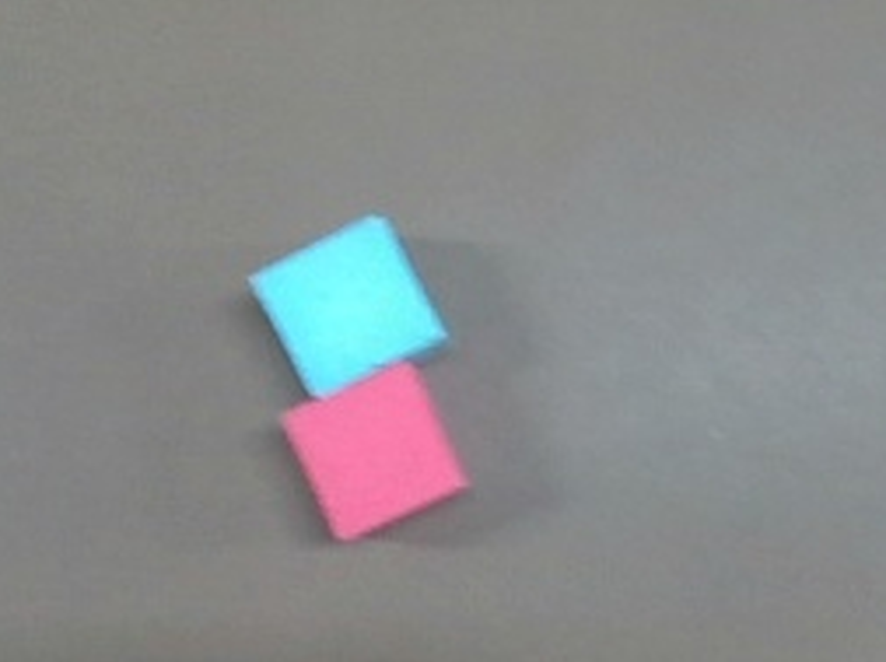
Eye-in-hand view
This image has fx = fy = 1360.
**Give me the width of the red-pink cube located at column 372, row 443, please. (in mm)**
60

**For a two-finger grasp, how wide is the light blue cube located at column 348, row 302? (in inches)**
2.5

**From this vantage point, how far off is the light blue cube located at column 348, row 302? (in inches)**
22.6

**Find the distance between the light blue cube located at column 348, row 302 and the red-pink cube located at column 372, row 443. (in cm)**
6.0

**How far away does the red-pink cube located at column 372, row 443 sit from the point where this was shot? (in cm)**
57.8

